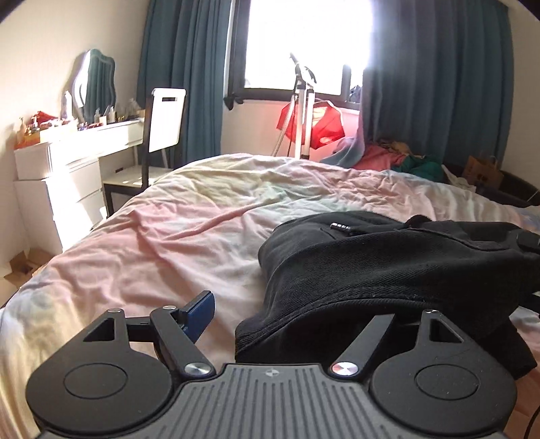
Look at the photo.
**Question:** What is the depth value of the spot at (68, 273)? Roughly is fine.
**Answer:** I'd say 0.26 m.

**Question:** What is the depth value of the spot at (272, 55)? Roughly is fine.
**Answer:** I'd say 1.64 m.

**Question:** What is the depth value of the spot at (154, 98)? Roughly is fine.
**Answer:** I'd say 1.05 m.

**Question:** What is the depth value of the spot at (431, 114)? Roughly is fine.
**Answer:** I'd say 1.47 m.

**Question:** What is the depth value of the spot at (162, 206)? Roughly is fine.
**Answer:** I'd say 0.49 m.

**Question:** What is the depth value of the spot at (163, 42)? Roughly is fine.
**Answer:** I'd say 1.43 m.

